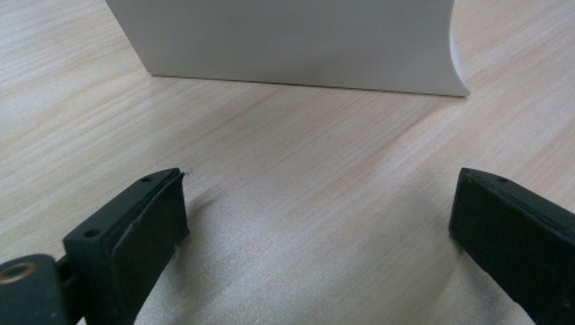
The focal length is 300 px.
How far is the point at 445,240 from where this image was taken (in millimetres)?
101

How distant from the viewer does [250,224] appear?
104 mm

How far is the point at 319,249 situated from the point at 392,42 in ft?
0.265

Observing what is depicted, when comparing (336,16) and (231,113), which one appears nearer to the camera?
(336,16)

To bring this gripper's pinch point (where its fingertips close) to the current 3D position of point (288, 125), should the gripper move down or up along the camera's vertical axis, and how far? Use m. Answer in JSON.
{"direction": "up", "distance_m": 0.023}

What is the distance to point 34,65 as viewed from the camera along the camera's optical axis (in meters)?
0.141

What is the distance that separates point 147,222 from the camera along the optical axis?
69 millimetres

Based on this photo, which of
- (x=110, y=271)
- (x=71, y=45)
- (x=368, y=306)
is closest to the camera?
(x=110, y=271)

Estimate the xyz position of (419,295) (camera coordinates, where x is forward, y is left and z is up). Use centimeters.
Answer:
(9.3, -4.2, -4.2)

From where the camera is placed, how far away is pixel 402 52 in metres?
0.113

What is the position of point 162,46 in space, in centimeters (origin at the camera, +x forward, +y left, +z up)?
(12.3, 5.3, 4.9)

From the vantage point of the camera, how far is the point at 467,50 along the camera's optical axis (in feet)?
0.467

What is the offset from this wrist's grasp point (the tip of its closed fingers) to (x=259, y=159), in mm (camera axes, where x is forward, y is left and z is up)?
(2, 21, 9)

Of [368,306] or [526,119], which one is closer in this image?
[368,306]

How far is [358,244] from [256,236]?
0.115 ft

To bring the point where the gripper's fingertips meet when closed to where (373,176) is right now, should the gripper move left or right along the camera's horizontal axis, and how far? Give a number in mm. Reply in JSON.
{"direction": "right", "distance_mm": 23}

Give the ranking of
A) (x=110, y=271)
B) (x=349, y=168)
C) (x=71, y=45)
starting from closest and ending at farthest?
1. (x=110, y=271)
2. (x=349, y=168)
3. (x=71, y=45)

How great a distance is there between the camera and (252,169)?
0.114 m

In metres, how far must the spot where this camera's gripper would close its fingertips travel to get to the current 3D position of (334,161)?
0.012

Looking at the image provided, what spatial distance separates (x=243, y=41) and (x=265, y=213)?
0.066 meters

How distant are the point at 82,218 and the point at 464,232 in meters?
0.126

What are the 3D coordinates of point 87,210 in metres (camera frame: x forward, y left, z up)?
(0.107, 0.074, -0.018)

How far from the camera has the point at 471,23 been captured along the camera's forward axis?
150mm

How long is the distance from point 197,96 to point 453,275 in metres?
0.120

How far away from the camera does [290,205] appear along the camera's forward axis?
0.107 m
